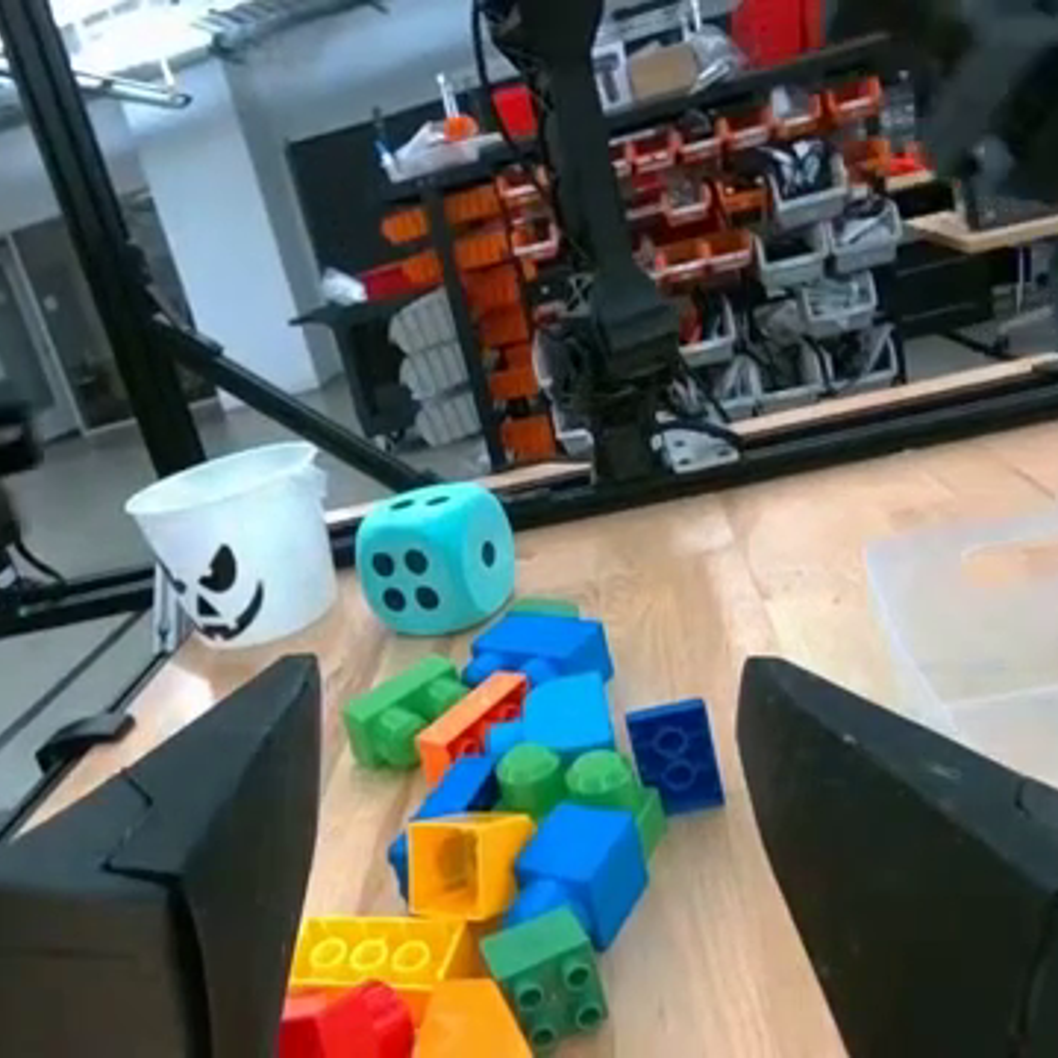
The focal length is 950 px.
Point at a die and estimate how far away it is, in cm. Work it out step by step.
Position in the image: (433, 548)
Opposite edges: (357, 559), (512, 559)
Span in the image = 512 − 357 = 155 px
Actual span ≈ 10.4 cm
Distance from the camera = focal length × actual span / span in the image = 950 × 10.4 / 155 = 63.7 cm
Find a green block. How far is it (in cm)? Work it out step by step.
Position in the image: (539, 956)
Opposite edges: (510, 996), (593, 960)
Span in the image = √((593 − 510)² + (996 − 960)²) = 90 px
Actual span ≈ 2.8 cm
Distance from the camera = focal length × actual span / span in the image = 950 × 2.8 / 90 = 29.6 cm
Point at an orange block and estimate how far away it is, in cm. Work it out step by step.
Position in the image: (486, 706)
Opposite edges: (422, 764), (524, 680)
Span in the image = √((524 − 422)² + (764 − 680)²) = 132 px
Actual span ≈ 6.6 cm
Distance from the camera = focal length × actual span / span in the image = 950 × 6.6 / 132 = 47.5 cm
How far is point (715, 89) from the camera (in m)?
2.15
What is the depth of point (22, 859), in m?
0.06
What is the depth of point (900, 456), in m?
0.70
